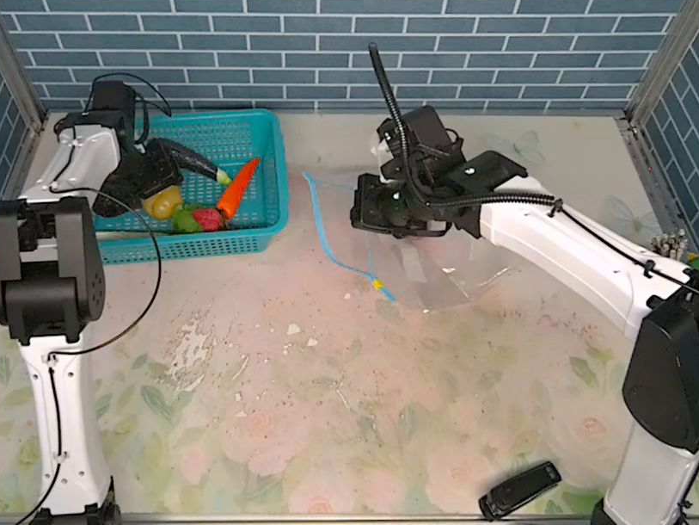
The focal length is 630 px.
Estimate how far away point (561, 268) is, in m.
0.565
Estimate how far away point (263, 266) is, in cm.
102.0
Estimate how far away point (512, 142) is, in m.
1.196
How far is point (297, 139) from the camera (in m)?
1.238
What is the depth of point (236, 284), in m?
0.998
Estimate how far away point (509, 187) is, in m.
0.616
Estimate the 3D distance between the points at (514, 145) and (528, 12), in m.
0.246
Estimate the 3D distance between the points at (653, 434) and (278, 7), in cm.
82.0
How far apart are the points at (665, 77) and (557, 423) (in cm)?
69.6
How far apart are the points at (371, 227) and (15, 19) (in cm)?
75.1
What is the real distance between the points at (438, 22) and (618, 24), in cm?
32.1
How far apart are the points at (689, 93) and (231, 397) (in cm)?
93.0
